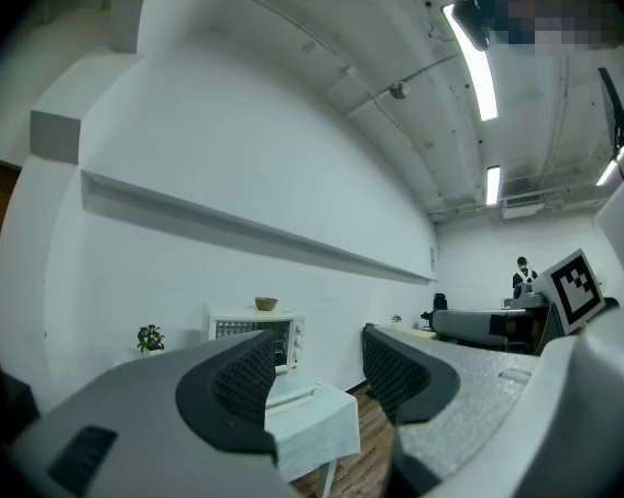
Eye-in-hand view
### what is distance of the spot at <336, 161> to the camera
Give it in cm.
It's about 143.8cm away.

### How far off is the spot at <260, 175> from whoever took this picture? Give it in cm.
Roughly 94.4cm.

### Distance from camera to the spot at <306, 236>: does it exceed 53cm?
Yes.

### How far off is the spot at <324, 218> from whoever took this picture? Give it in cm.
It's about 123.4cm away.

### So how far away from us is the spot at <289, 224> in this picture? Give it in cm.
I'd say 103.8cm.

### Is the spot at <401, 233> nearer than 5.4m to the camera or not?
Yes.

